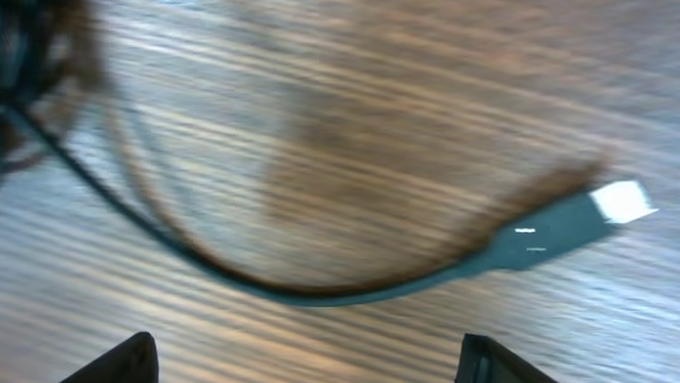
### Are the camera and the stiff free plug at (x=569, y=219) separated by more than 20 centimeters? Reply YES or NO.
NO.

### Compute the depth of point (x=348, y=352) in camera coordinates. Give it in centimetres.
Approximately 13.4 centimeters.

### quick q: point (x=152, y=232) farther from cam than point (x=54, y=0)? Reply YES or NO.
YES.

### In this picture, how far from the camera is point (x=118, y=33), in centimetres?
9.8 centimeters.

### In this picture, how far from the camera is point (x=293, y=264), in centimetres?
Around 12.2 centimeters.

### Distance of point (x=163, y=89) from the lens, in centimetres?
10.3 centimeters, roughly.

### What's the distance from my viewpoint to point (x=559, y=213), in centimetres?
I'd say 9.7 centimeters.

